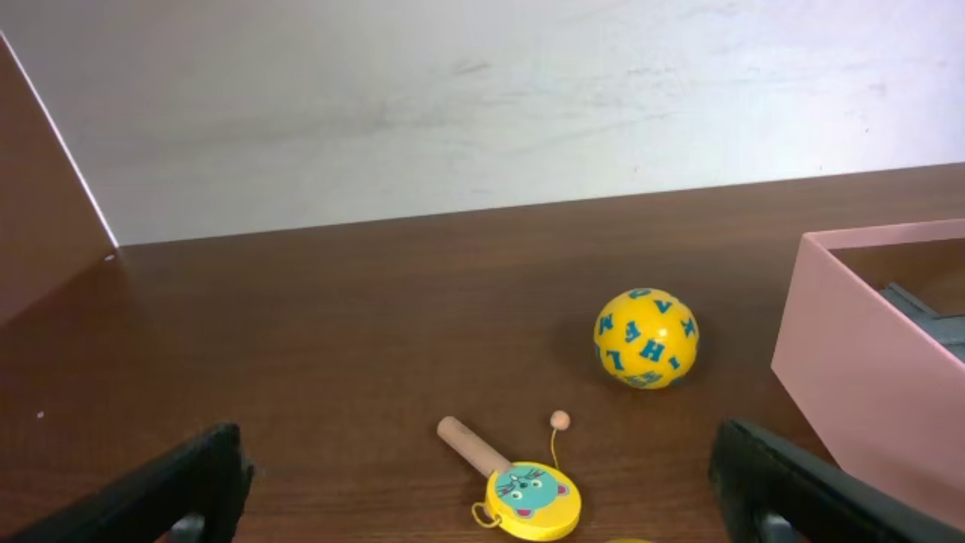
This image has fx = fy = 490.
Prompt: width of the yellow ball? [millimeters]
Response: Maybe 67 mm.

Prompt: How far does the camera sit from the yellow ball? [millimeters]
Response: Maybe 314 mm.

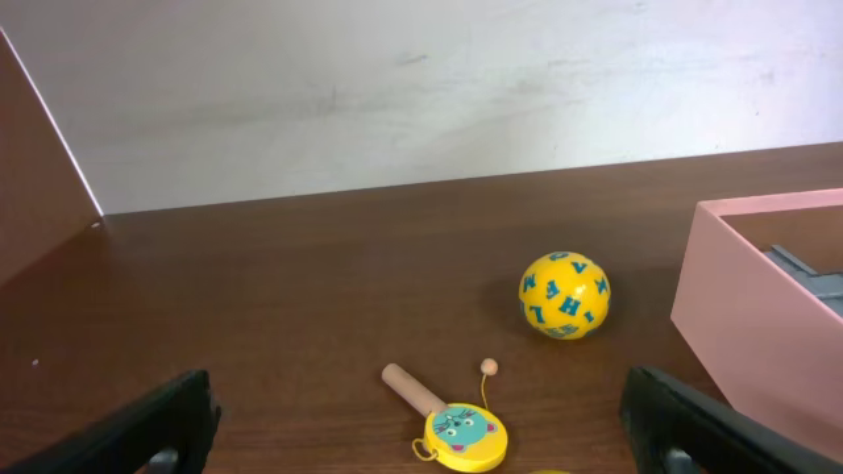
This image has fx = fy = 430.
Prompt: How far does the camera sit from the yellow ball at pixel (563, 291)? [millimeters]
Response: Maybe 314 mm.

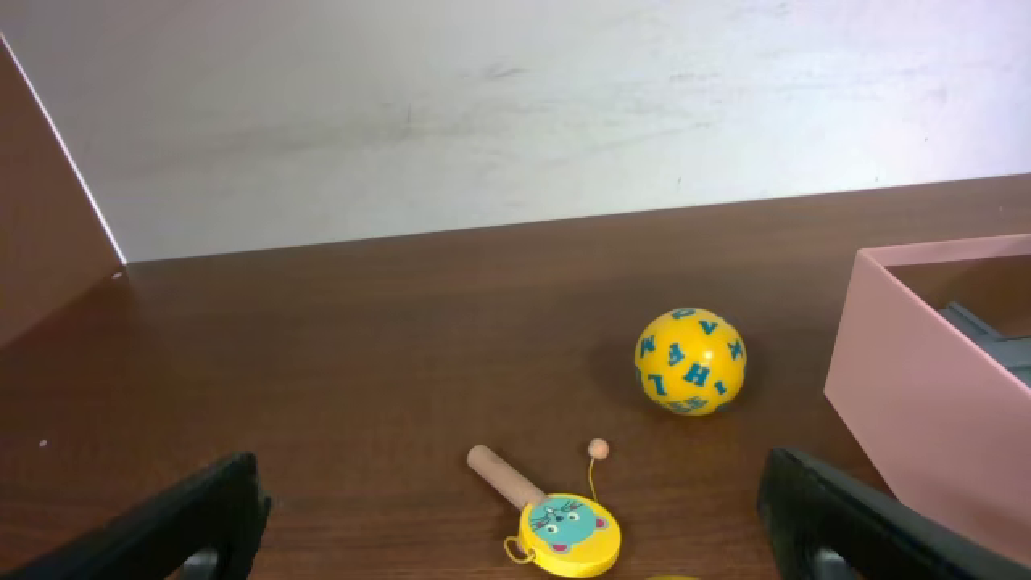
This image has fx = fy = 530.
Prompt: How far does the camera sit from the yellow ball at pixel (688, 356)? [millimeters]
Response: Maybe 314 mm.

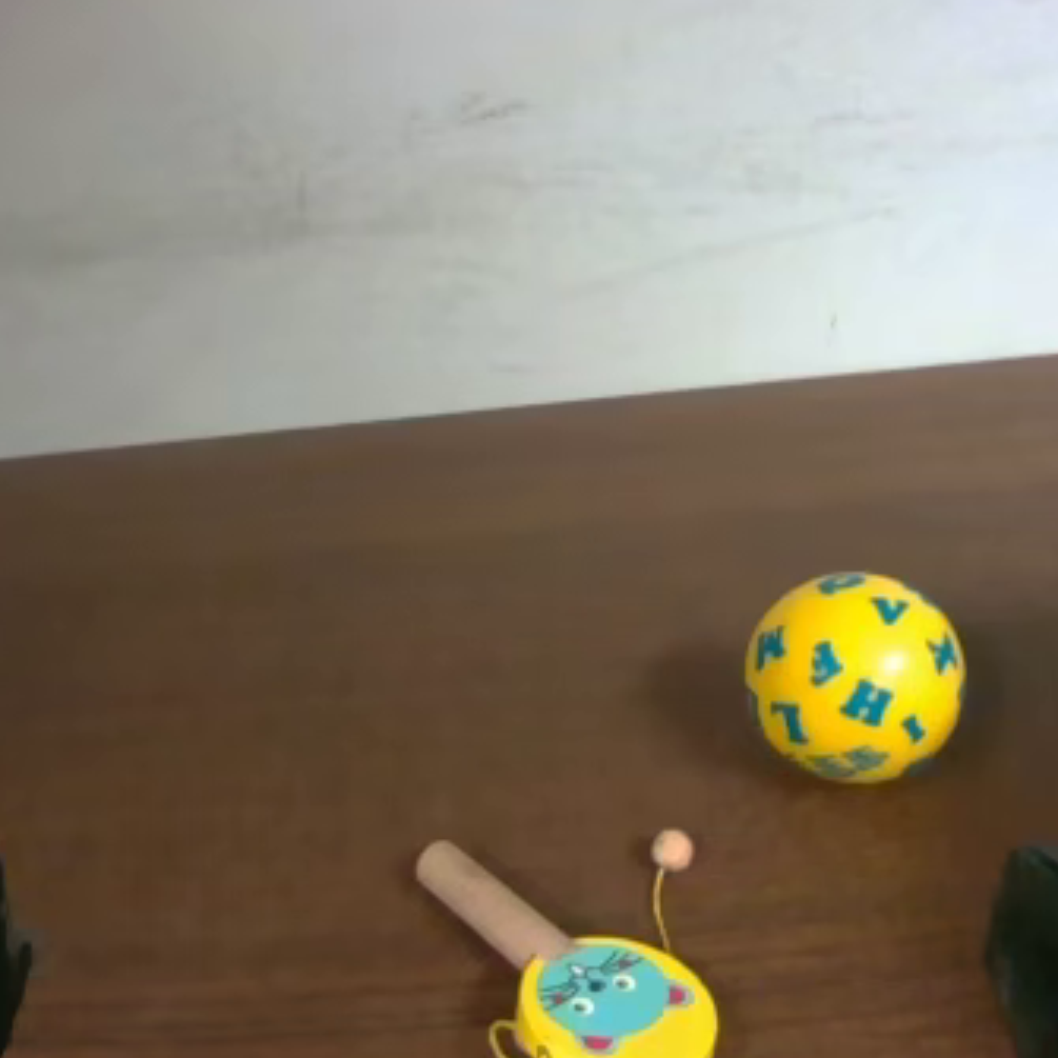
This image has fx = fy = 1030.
Prompt: How far does the camera sit from the yellow ball? [millimeters]
Response: Maybe 314 mm.

